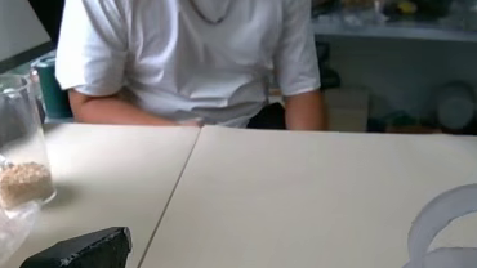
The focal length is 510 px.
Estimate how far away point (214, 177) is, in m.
0.58
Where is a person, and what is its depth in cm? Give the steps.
Position in the image: (190, 19)
Edge pixels: (63, 6), (309, 15)
Size in pixels = √((309 - 63)² + (15 - 6)²) = 246 px
Real size ≈ 45.9 cm
Distance = focal length · real size / size in pixels = 510 · 45.9 / 246 = 95.2 cm
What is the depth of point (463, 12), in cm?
134.1
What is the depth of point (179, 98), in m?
1.00
